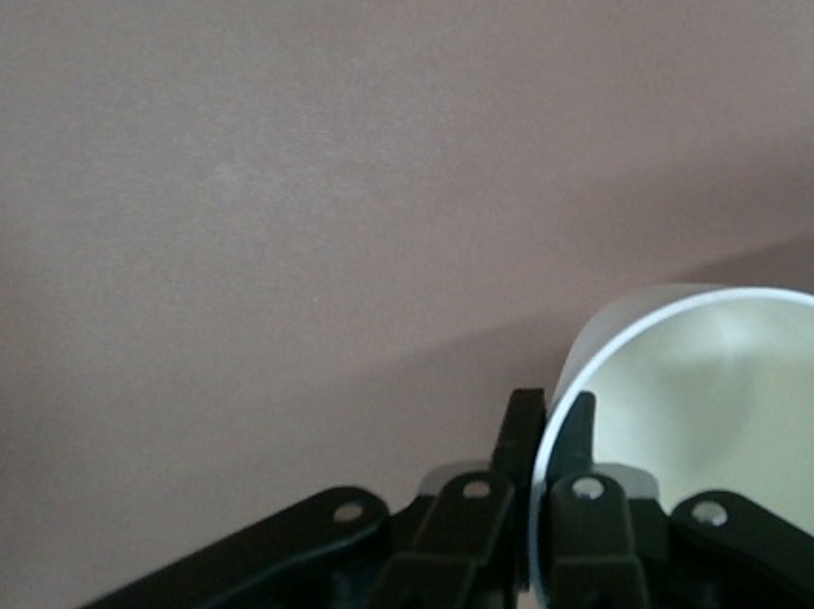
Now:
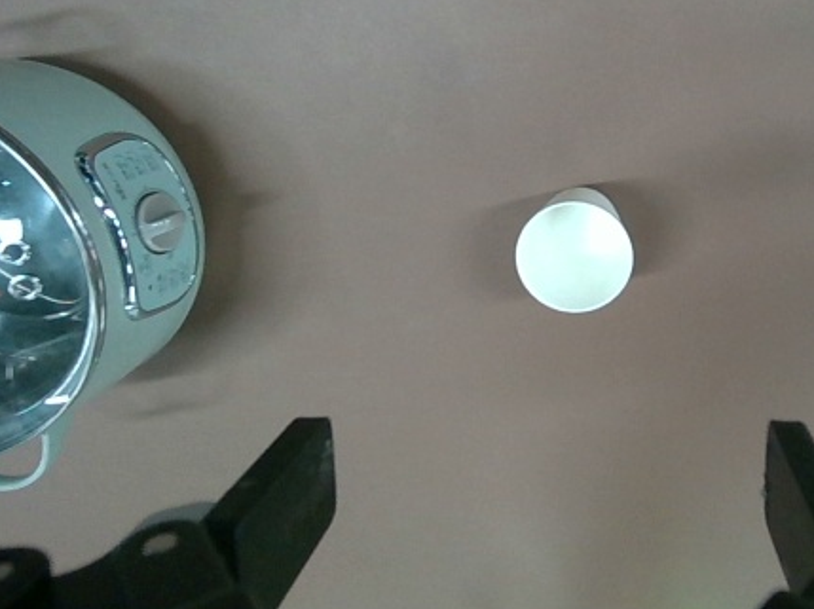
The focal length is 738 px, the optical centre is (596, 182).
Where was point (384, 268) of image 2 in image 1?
[209, 479]
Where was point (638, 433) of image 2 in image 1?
out of view
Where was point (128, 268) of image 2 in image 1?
out of view
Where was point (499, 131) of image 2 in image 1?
[447, 160]
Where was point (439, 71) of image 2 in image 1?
[317, 43]
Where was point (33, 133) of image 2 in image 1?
out of view
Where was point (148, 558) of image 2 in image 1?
on the gripper
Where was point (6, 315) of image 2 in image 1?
out of view
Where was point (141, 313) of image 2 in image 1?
out of view
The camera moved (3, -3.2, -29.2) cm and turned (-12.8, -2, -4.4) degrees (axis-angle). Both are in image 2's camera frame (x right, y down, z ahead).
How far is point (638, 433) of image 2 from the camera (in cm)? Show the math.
Same point in image 1: out of view, so can't triangulate
Estimated depth ≈ 60.5 cm
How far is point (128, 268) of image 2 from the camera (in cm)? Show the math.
Same point in image 1: out of view, so can't triangulate
Estimated depth ≈ 45.4 cm
